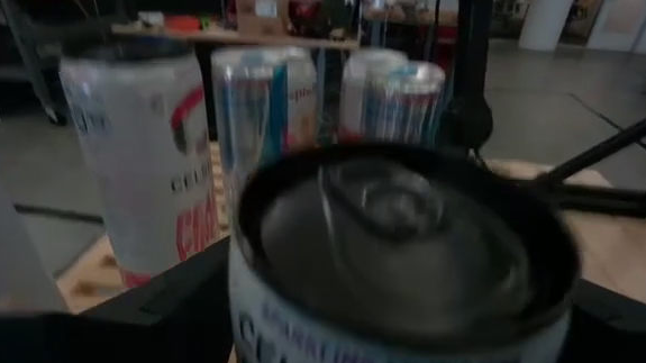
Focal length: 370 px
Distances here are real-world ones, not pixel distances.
Q1. Next, the distance between the point at (81,20) and the point at (373,6). A rough figure will do.
A1. 2.8 m.

Q2. Between the point at (539,121) and the point at (616,35), which is at greater depth?
A2. The point at (616,35).

Q3. Estimate the camera's range to the point at (642,8). A rough figure will do.
A3. 5.1 m.

